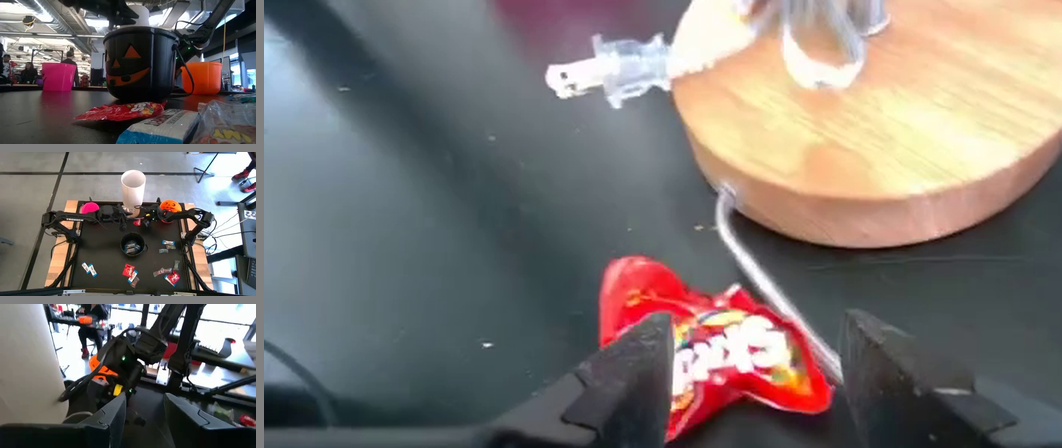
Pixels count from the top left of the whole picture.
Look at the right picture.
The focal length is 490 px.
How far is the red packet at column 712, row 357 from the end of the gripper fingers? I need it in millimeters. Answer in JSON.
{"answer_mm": 29}
